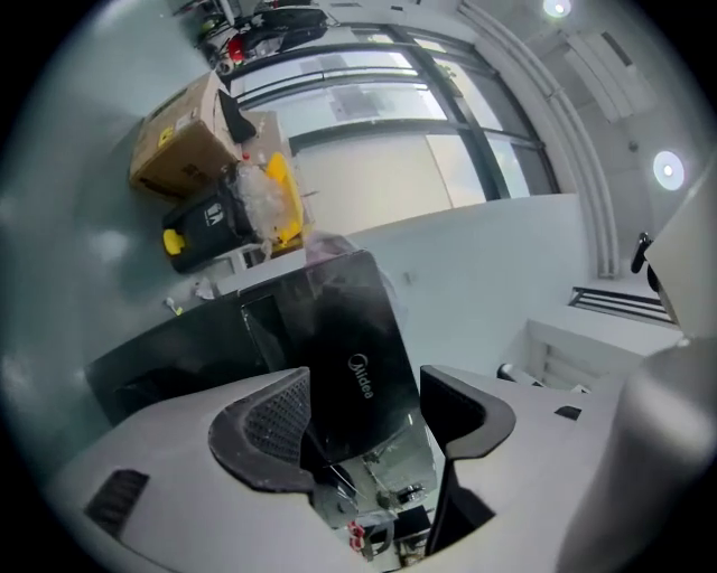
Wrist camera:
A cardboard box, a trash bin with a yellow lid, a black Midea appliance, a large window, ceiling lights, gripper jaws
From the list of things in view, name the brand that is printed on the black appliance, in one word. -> Midea
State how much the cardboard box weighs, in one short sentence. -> I can't tell the box's weight from a photo.
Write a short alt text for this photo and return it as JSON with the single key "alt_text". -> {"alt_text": "Fisheye view past a gripper's jaws of a black appliance, a bin with a yellow lid and a cardboard box near a large window."}
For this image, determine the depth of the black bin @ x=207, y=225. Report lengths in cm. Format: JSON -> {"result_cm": 53.4}
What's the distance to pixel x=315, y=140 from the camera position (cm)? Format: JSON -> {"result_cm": 112.2}
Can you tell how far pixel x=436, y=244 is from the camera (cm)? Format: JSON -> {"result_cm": 106.1}
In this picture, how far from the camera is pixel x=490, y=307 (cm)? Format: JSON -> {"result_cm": 117.5}
